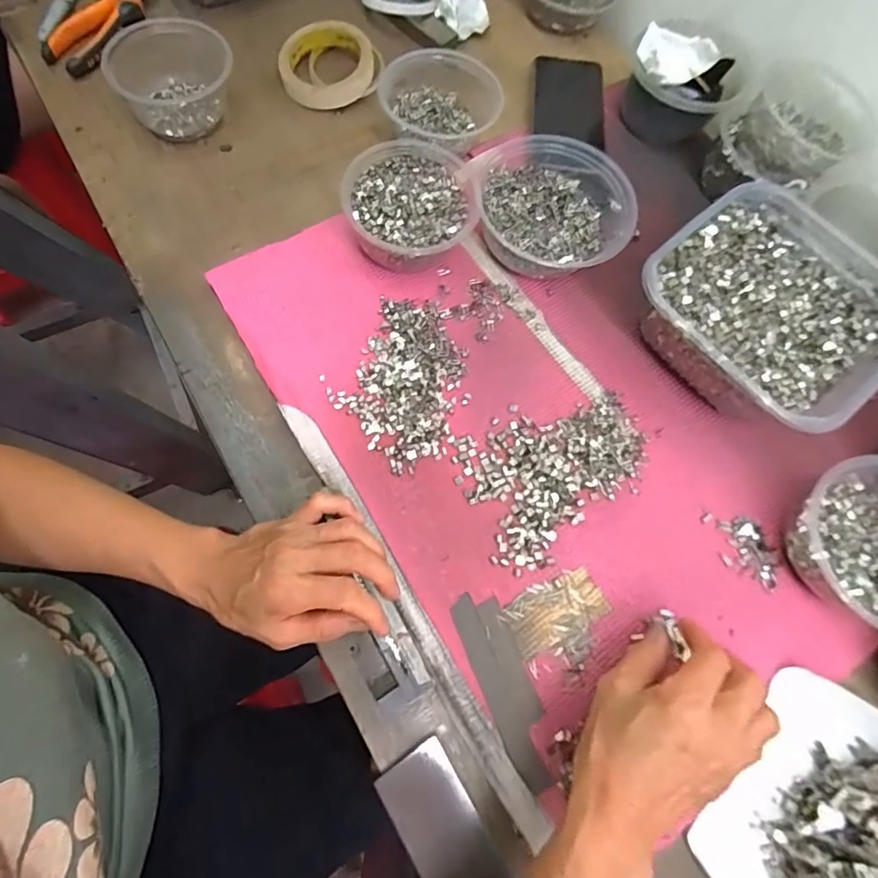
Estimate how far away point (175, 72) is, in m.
0.490
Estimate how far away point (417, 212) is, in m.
0.444
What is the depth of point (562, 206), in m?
0.447
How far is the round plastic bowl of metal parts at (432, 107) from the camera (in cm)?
51.9
